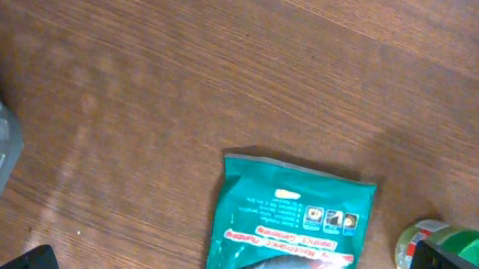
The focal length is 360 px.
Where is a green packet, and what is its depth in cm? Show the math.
Location: (293, 210)
Opposite edges: (211, 242), (354, 268)
Apparent span = √((354 − 211)² + (268 − 242)²) = 145 px
Real span ≈ 12.7 cm
Depth = focal length × real span / apparent span = 360 × 12.7 / 145 = 31.5 cm
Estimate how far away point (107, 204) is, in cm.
32.8
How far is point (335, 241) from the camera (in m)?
0.310
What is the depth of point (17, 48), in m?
0.337
